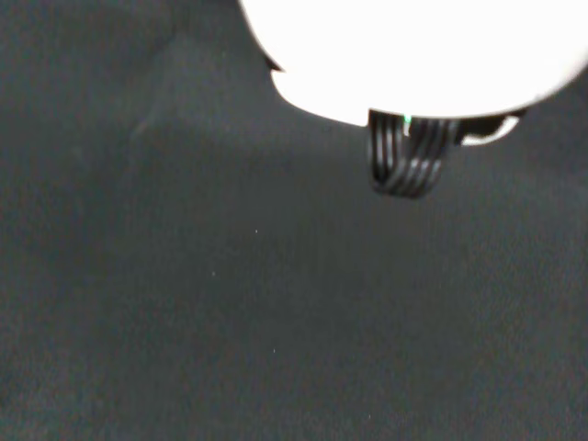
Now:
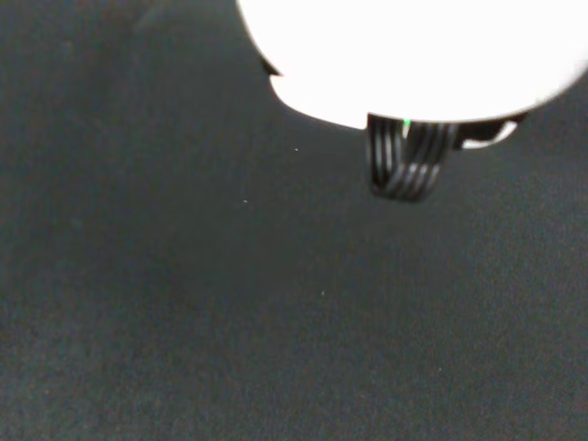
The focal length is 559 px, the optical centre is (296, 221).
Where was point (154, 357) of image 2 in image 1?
[134, 404]
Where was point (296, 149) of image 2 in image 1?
[256, 230]
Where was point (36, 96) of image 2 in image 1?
[49, 188]
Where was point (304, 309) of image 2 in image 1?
[258, 364]
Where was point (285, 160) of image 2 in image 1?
[247, 239]
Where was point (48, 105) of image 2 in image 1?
[58, 196]
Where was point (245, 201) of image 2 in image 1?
[213, 273]
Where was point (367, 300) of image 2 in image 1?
[311, 357]
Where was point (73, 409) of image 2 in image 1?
out of view
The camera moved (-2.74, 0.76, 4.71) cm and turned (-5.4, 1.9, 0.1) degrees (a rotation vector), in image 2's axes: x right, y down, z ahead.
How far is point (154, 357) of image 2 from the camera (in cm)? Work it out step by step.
Match in image 1: (134, 404)
Lens distortion: small
With the camera's turn undone = (134, 404) rotated by (5.4, -1.9, -0.1) degrees = (118, 349)
Parallax in x = 118 − 154 = -36 px
Pixels from centre = 118 − 296 = -178 px
Depth = (focal length × move right − pixels from centre × move ahead) / parallax = (559 × (-2.74) − (-178) × 4.71) / (-36) = (-1531.66 − (-838.38)) / (-36) = -693.28 / (-36) = 19.3 cm
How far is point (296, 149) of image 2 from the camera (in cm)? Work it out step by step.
Match in image 1: (256, 230)
Lens distortion: small
With the camera's turn undone = (256, 230) rotated by (5.4, -1.9, -0.1) degrees = (237, 177)
Parallax in x = 237 − 296 = -59 px
Pixels from centre = 237 − 296 = -59 px
Depth = (focal length × move right − pixels from centre × move ahead) / parallax = (559 × (-2.74) − (-59) × 4.71) / (-59) = (-1531.66 − (-277.89)) / (-59) = -1253.77 / (-59) = 21.3 cm
